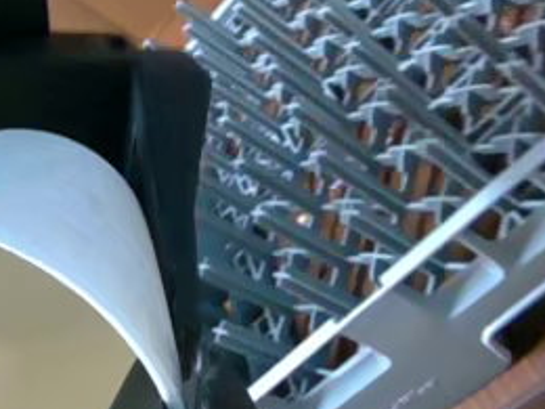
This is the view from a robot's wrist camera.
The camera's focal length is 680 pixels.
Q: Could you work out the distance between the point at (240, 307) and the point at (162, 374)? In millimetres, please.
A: They're about 385 millimetres apart.
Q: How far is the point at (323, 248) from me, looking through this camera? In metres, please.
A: Its depth is about 0.476 metres.
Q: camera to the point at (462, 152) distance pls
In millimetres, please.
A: 432 millimetres from the camera.
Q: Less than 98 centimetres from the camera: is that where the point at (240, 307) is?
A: Yes
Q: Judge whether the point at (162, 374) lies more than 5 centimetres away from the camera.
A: Yes
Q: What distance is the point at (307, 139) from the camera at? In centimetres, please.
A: Its depth is about 54.3 centimetres.
